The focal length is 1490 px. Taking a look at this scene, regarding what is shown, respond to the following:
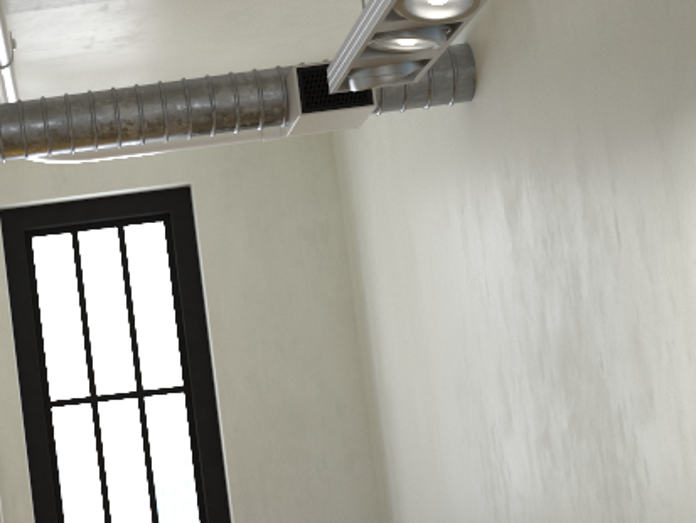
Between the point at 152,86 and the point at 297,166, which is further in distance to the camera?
the point at 297,166

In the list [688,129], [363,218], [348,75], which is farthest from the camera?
[363,218]

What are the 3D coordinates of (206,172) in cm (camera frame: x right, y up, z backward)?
(-114, 73, -1241)

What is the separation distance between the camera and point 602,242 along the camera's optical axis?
6.95m

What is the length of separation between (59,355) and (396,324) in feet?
30.9

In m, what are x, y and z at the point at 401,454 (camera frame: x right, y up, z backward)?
(0.38, -1.41, -11.26)

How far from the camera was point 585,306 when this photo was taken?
7.22 metres

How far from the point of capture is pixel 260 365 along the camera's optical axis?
40.2ft

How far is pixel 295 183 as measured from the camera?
12.5m

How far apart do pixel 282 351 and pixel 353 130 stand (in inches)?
73.0

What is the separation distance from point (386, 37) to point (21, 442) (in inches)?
309

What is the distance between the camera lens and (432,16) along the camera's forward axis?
179 inches

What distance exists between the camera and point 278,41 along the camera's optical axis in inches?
413

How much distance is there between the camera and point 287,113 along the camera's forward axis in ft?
27.5

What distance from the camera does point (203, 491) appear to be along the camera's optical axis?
12.4 metres

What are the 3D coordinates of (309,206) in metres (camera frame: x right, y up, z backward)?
(-0.32, 0.44, -12.51)

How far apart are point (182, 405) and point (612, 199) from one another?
45.5ft

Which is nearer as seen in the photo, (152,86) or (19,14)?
(152,86)

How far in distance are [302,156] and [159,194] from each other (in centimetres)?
119

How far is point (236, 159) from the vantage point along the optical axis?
12.5m

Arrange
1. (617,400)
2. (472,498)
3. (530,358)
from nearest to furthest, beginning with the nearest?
(617,400)
(530,358)
(472,498)

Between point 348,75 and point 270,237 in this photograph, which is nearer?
point 348,75

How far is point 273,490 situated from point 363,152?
277 centimetres
